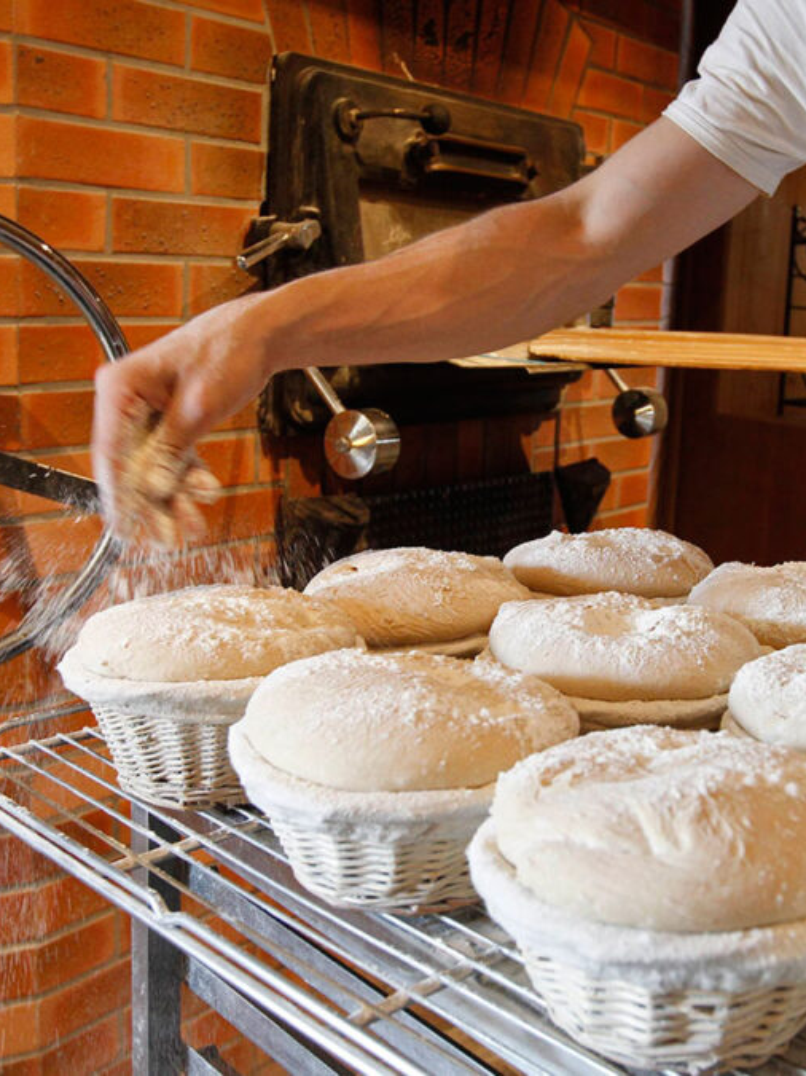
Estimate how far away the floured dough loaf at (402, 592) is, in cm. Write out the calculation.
Edge pixels: (305, 594), (531, 594)
Actual span ~ 20.4 cm
Span in pixels = 531 - 305 = 226 px
Focal length ~ 1210 px
Distance from the camera = focal length * actual span / span in pixels = 1210 * 20.4 / 226 = 109.2 cm
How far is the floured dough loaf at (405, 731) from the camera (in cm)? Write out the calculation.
Edge pixels: (237, 722), (579, 720)
Actual span ~ 21.8 cm
Span in pixels = sqrt((579 - 237)**2 + (722 - 720)**2) = 342 px
Distance from the camera = focal length * actual span / span in pixels = 1210 * 21.8 / 342 = 77.1 cm
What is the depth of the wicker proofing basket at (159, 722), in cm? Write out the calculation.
Edge pixels: (58, 666), (254, 691)
Actual span ~ 14.9 cm
Span in pixels = sqrt((254 - 58)**2 + (691 - 666)**2) = 198 px
Distance from the camera = focal length * actual span / span in pixels = 1210 * 14.9 / 198 = 91.1 cm
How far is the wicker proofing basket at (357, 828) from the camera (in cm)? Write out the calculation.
Edge pixels: (229, 757), (485, 820)
Actual span ~ 16.2 cm
Span in pixels = sqrt((485 - 229)**2 + (820 - 757)**2) = 264 px
Distance from the camera = focal length * actual span / span in pixels = 1210 * 16.2 / 264 = 74.2 cm
